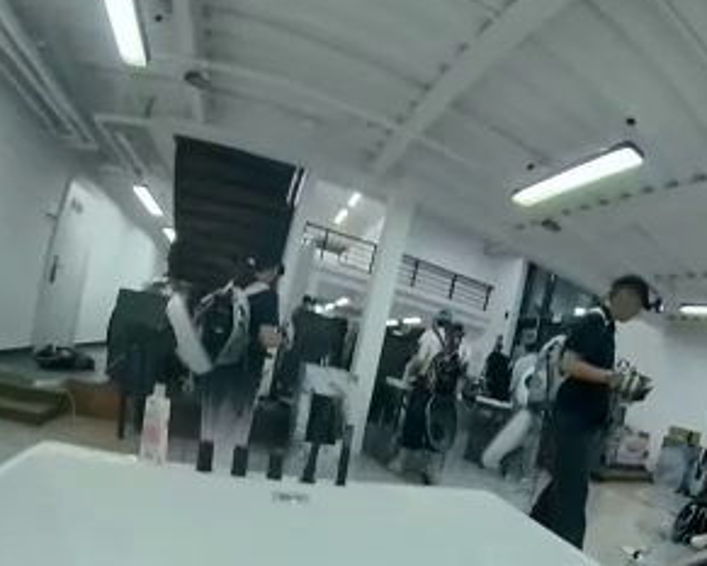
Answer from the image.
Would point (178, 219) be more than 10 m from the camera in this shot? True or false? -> false
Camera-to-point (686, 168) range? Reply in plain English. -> Its depth is about 2.23 m.
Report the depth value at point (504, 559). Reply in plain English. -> Its depth is about 0.66 m.
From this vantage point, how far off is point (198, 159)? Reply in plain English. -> Roughly 4.18 m from the viewpoint.
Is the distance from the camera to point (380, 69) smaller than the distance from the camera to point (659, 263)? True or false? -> true
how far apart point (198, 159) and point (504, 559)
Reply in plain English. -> approx 4.57 m
